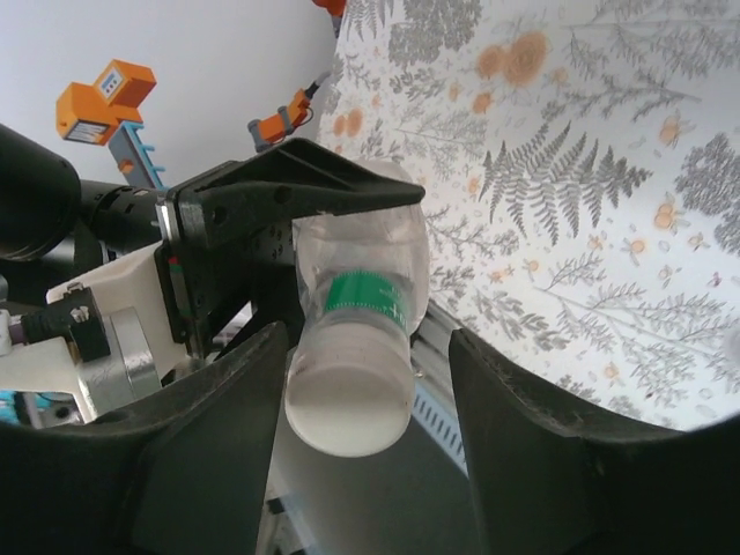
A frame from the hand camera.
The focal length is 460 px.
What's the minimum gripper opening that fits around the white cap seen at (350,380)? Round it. It's about 4 centimeters across.
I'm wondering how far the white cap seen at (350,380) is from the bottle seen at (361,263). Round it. I'd say 7 centimeters.
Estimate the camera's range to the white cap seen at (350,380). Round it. Looks like 13 centimeters.
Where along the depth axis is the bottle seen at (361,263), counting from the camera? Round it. 20 centimeters or so.
